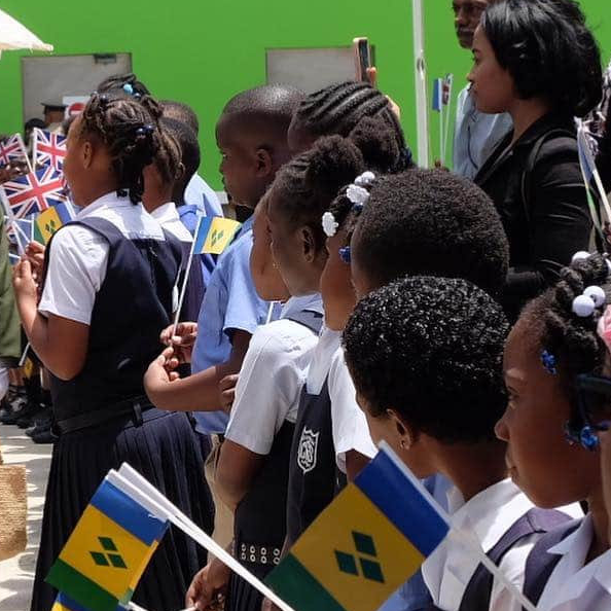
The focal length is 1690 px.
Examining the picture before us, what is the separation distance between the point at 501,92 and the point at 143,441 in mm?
1511

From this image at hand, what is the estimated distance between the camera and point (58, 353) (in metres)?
4.71

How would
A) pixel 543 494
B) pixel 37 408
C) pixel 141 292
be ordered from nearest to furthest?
pixel 543 494 < pixel 141 292 < pixel 37 408

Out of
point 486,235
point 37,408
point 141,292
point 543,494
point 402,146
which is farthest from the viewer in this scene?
point 37,408

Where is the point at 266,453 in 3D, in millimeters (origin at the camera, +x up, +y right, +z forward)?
(-318, -83, 3637)

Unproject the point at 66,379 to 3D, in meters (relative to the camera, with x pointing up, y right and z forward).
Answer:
(-0.21, -0.68, 4.80)

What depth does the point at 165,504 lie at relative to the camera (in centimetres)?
229

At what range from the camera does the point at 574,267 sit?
248cm

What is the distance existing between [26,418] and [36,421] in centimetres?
37

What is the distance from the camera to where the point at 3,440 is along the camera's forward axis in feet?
36.1

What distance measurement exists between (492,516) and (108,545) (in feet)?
1.87

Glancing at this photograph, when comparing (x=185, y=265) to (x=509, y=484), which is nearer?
(x=509, y=484)

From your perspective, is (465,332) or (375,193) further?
(375,193)

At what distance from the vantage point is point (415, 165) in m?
4.08

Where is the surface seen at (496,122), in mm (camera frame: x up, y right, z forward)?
(598, 625, 5576)

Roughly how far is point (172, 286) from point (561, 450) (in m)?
2.83

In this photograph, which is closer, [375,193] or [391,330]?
[391,330]

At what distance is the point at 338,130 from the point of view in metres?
4.15

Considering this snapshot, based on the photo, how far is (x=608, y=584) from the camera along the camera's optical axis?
205 centimetres

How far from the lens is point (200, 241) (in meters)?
5.12

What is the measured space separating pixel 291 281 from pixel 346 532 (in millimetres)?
1736

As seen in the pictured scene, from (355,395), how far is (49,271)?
1844 mm

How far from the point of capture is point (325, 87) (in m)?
4.39
